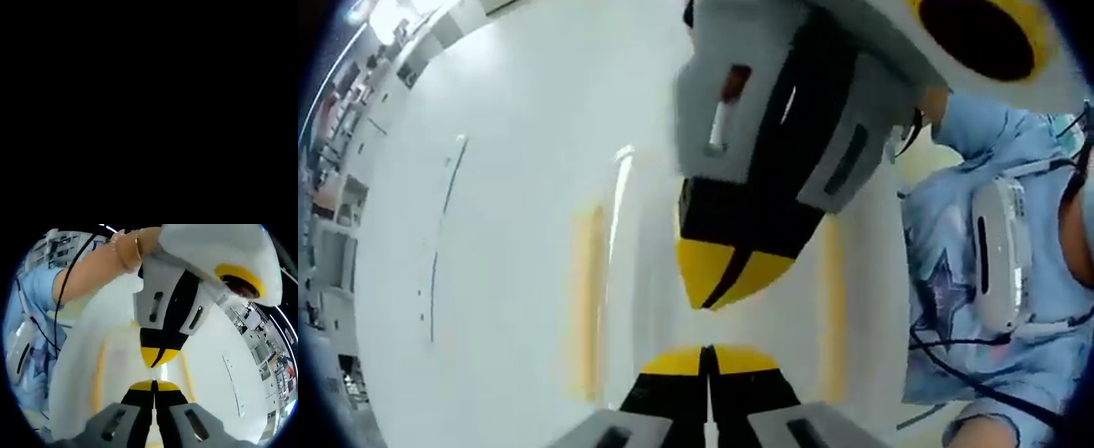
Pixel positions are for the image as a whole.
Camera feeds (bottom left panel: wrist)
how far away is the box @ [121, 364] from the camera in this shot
206 millimetres.

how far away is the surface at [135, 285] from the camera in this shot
545 millimetres.

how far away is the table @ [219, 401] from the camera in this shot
202 millimetres.

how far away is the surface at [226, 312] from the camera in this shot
2190 millimetres.

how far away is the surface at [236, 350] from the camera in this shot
446 millimetres.

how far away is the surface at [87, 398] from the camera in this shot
129 millimetres.

